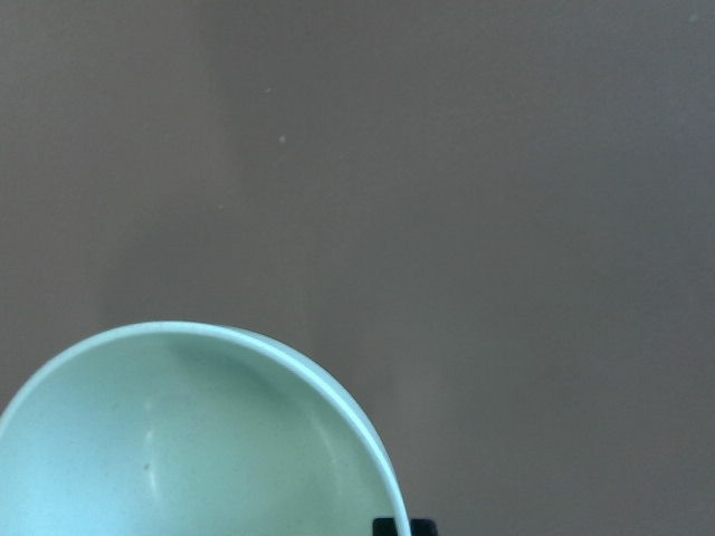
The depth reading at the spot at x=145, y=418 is 0.179 m.
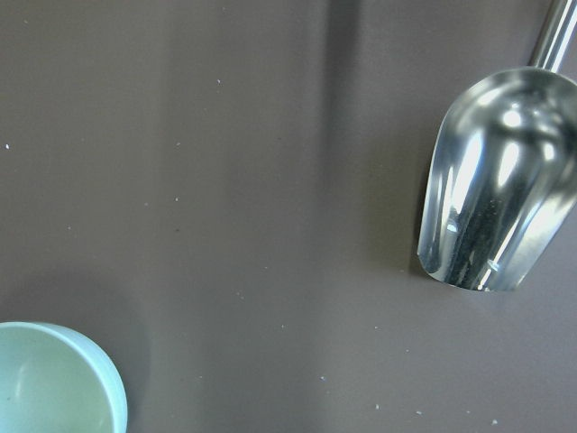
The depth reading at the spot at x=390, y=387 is 0.297 m.
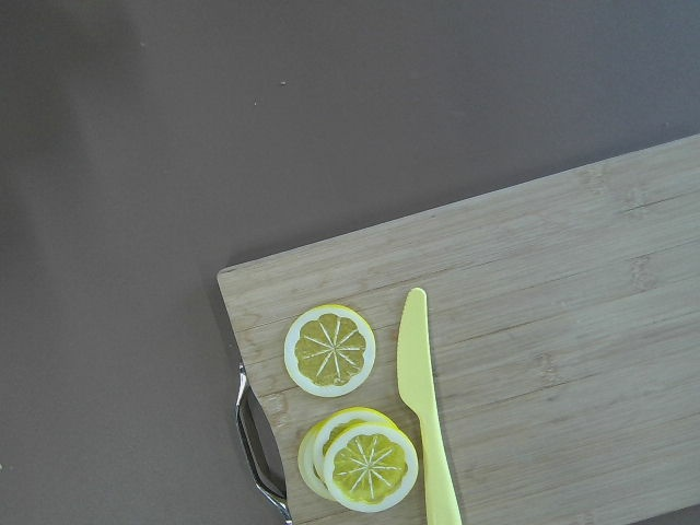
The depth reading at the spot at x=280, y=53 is 0.323 m.
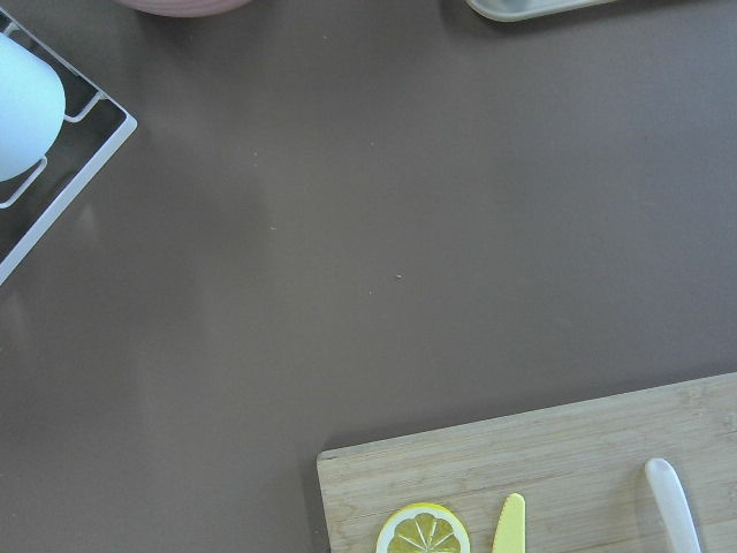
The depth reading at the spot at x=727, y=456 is 0.339 m.
